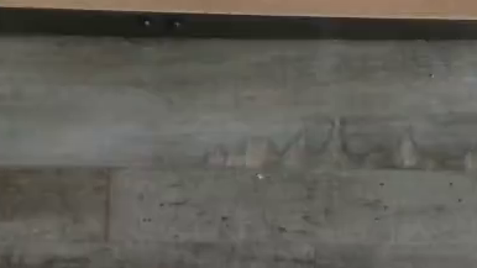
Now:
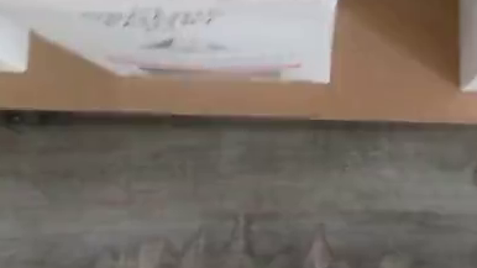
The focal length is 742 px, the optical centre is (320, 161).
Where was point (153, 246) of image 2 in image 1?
[259, 145]
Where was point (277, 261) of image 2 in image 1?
[369, 158]
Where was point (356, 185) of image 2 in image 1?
[441, 91]
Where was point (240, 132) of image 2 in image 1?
[335, 44]
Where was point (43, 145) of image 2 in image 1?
[161, 56]
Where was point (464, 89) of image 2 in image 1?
out of view
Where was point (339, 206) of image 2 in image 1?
[425, 110]
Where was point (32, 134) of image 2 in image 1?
[151, 46]
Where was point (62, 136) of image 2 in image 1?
[177, 48]
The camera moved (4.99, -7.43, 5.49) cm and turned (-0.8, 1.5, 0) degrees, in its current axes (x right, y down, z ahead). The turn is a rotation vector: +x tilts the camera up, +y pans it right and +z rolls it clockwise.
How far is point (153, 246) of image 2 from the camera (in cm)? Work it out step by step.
In image 1: (259, 145)
Lens distortion: small
Without the rotation = (259, 145) rotated by (0.8, -1.5, 0) degrees = (239, 135)
Parallax in y = 135 − 246 = -111 px
Pixels from centre = 135 − 161 = -26 px
Depth = (focal length × move down − pixels from centre × move ahead) ÷ parallax = (742 × (-7.43) − (-26) × 5.49) ÷ (-111) = (-5513.06 − (-142.74)) ÷ (-111) = -5370.32 ÷ (-111) = 48.4 cm
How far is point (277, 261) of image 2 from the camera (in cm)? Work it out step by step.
In image 1: (369, 158)
Lens distortion: small
Without the rotation = (369, 158) rotated by (0.8, -1.5, 0) degrees = (350, 148)
Parallax in y = 148 − 261 = -113 px
Pixels from centre = 148 − 161 = -13 px
Depth = (focal length × move down − pixels from centre × move ahead) ÷ parallax = (742 × (-7.43) − (-13) × 5.49) ÷ (-113) = (-5513.06 − (-71.37)) ÷ (-113) = -5441.69 ÷ (-113) = 48.2 cm
